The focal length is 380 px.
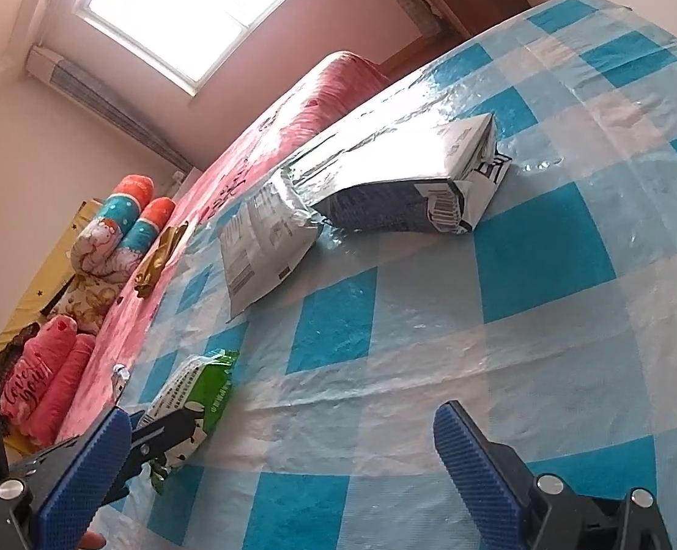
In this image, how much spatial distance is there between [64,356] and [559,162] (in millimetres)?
2051

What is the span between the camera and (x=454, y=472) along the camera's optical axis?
9.4 cm

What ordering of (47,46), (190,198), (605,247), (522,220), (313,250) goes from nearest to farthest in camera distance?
(605,247) < (522,220) < (313,250) < (190,198) < (47,46)

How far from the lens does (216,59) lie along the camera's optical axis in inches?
96.67

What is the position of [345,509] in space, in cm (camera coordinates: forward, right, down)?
(12.7, 0.6, 9.1)

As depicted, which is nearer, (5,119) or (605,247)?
(605,247)

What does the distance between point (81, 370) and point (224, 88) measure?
2.261 m

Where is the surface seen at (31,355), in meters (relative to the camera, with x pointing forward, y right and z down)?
(1.379, -1.509, 0.379)

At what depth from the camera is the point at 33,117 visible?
2223 mm

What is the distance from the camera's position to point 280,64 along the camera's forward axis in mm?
2431

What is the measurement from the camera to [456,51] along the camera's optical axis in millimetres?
310

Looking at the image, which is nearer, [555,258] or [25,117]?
[555,258]

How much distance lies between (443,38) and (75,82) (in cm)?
290.7

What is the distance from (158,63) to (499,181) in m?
3.223

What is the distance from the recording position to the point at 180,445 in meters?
0.198

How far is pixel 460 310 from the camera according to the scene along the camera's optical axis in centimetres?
15.3

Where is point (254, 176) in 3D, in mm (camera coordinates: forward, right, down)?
(916, -208, -251)

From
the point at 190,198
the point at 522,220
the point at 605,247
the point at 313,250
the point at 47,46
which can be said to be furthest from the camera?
the point at 47,46

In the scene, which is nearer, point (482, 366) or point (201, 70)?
point (482, 366)

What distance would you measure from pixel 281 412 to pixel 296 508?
5.6 cm

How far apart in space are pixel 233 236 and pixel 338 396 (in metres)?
0.191

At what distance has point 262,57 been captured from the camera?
239.9 cm

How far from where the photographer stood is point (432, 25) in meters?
2.011
